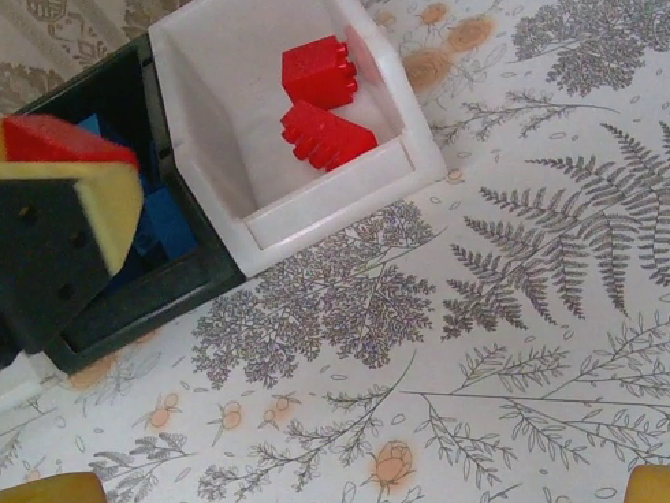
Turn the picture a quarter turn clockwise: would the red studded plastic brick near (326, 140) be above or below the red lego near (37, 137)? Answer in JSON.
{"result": "below"}

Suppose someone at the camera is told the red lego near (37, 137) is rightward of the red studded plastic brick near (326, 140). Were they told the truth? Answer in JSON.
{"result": "no"}

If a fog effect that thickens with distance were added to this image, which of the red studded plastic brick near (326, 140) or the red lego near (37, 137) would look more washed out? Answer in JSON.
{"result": "the red studded plastic brick"}

